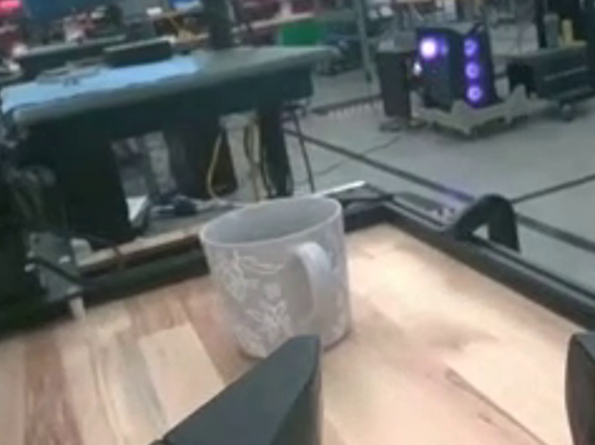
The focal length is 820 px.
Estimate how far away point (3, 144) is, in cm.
69.5
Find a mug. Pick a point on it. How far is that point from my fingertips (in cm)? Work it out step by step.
Where the fingertips would meet: pixel (445, 361), depth ~ 10.9 cm
Mug: pixel (272, 245), depth ~ 53.8 cm
Forward = object depth - fingertip depth = 53.8 - 10.9 = 42.9 cm
Right of the fingertips ~ -7.2 cm
Down from the fingertips ~ -0.4 cm
Distance = sqrt(forward**2 + right**2 + down**2) = sqrt(42.9**2 + (-7.2)**2 + (-0.4)**2) = 43.5 cm
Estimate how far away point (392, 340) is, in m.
0.58
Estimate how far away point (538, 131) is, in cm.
452.6
